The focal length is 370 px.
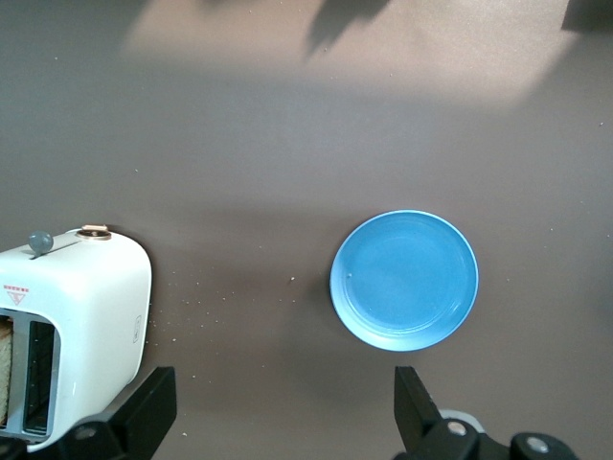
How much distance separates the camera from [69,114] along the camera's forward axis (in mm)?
487

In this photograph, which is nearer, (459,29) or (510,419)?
(459,29)

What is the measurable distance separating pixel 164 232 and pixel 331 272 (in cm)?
23.9

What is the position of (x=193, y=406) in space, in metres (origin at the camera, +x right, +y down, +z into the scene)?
(-0.177, 0.264, 0.563)

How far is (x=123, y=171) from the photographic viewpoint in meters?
0.500

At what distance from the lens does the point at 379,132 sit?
0.489m

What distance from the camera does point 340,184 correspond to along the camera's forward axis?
502mm

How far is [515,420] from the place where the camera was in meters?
0.563

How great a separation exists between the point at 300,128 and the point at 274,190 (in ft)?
0.288

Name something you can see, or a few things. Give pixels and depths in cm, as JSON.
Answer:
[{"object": "white toaster", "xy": [82, 327], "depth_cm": 37.4}, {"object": "blue plate", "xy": [403, 280], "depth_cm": 51.7}]

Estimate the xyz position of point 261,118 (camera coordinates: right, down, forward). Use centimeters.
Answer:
(-6.3, -15.2, 48.7)

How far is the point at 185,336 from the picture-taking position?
54.2 centimetres

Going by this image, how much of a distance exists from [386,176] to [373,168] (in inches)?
0.85

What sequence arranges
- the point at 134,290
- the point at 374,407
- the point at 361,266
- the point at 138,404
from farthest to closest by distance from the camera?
1. the point at 374,407
2. the point at 361,266
3. the point at 134,290
4. the point at 138,404

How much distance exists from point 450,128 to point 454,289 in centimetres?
21.8

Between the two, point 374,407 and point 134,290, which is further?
point 374,407

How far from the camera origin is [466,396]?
0.556m

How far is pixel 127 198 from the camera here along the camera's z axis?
50.7cm
